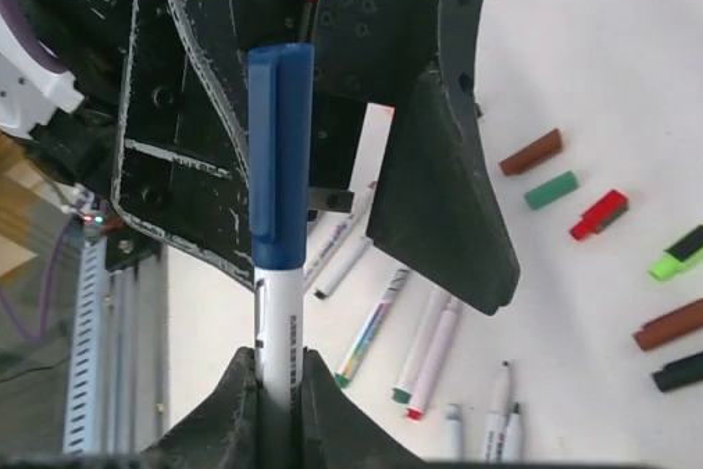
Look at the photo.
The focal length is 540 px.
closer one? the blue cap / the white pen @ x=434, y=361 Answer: The blue cap is nearer the lens.
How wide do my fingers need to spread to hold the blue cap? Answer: Probably around 11 millimeters.
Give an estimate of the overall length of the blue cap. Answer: It's about 43 millimeters long.
